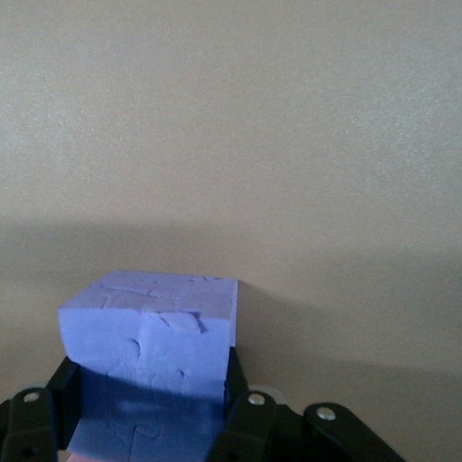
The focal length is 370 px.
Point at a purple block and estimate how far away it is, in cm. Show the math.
Location: (149, 336)
Edges: (79, 363), (226, 371)
Apparent size = sqrt((226 - 79)**2 + (371 - 363)**2) = 147 px
Physical size ~ 5.3 cm
Depth = focal length * physical size / apparent size = 370 * 5.3 / 147 = 13.3 cm
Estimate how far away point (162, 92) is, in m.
0.174
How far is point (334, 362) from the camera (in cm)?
17.2
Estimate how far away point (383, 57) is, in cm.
15.3
